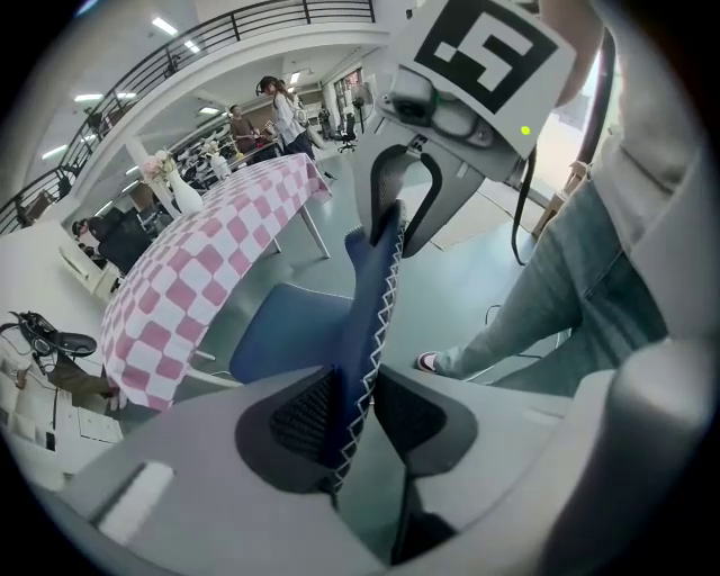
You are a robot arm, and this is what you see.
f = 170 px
Operator: How far is the spot at pixel (302, 174) from where the picture was taken? Tell me briefly.
Robot: Seen from the camera, the spot at pixel (302, 174) lies at a depth of 29.7in.
Operator: What depth does the camera see the spot at pixel (438, 302) at? Tell me briefly.
Robot: In this image, the depth of the spot at pixel (438, 302) is roughly 38.1in.
Operator: Quick check: how far is the spot at pixel (233, 234) from the spot at pixel (374, 243)? Tell me briefly.
Robot: Straight-line distance, the spot at pixel (233, 234) to the spot at pixel (374, 243): 21.7in.
Operator: Does the spot at pixel (451, 189) appear deeper in the image than the spot at pixel (302, 248)?
Robot: no
Operator: How far into the scene is the spot at pixel (374, 243), counting from the camera? Tell me briefly.
Robot: From the lens, the spot at pixel (374, 243) is about 6.4in away.
